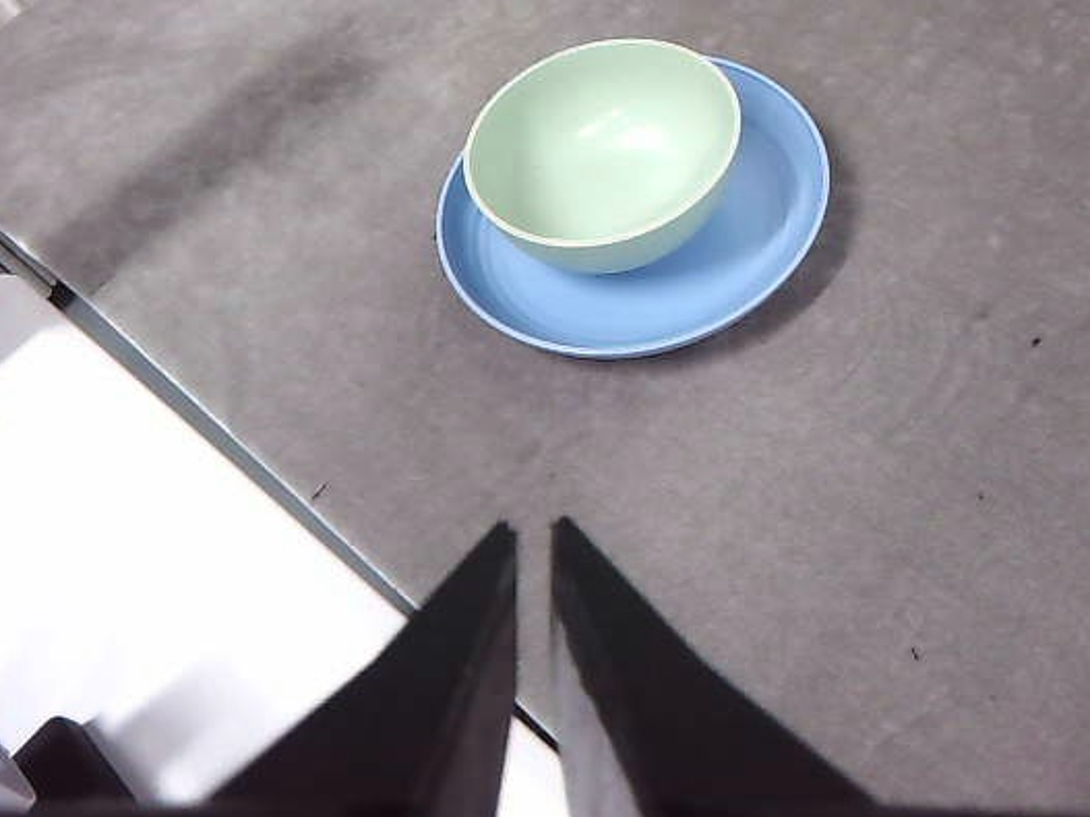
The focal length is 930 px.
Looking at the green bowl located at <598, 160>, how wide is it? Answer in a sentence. The real-world width of the green bowl located at <598, 160> is close to 132 mm.
